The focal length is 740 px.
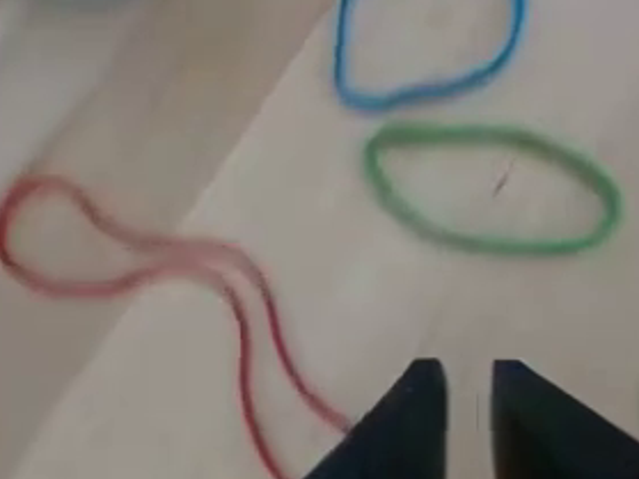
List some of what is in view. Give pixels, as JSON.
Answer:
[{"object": "red band", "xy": [182, 260]}, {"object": "green rubber band", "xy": [495, 189]}]

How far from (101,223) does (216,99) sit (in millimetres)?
51

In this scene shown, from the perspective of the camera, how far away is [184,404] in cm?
21.2

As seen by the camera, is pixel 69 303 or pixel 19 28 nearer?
pixel 69 303

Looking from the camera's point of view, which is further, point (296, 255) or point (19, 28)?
point (19, 28)

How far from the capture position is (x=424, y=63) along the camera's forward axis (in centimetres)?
22.3

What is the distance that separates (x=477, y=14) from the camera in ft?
0.736

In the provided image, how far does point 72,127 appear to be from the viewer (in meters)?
0.234

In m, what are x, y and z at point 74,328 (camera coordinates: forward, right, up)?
(0.221, -0.071, -0.026)

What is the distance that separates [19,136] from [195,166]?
5.7 cm

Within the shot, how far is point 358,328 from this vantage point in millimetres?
210

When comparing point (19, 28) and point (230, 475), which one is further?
point (19, 28)

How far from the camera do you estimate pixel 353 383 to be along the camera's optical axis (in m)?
0.207

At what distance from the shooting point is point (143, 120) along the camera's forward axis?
0.759 feet

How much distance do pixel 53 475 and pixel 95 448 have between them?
0.55 inches

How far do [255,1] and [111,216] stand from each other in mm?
80

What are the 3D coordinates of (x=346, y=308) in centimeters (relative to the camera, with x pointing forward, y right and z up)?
(21.2, 0.8, -2.0)

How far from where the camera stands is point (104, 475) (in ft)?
0.693
